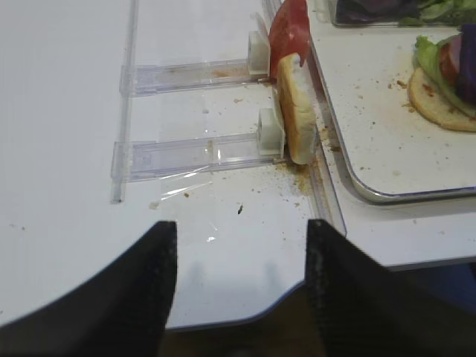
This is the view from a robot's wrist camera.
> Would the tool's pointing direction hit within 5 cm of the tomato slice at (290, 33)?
No
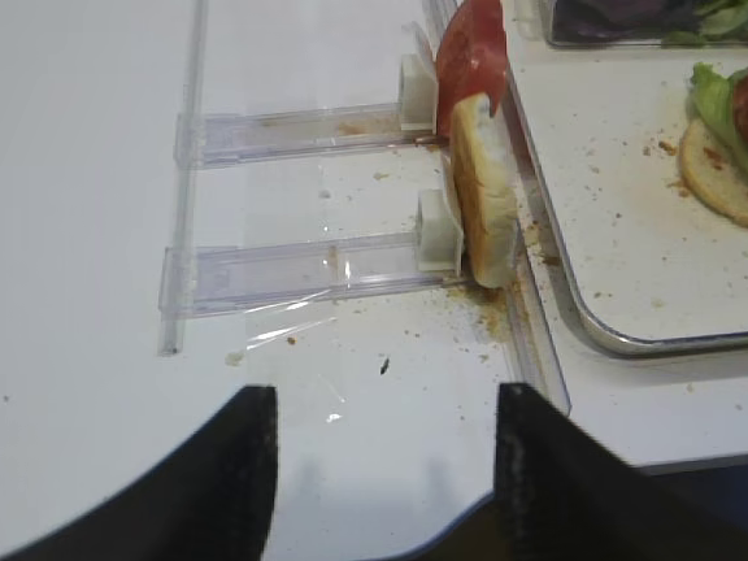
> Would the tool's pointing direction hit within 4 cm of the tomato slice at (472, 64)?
No
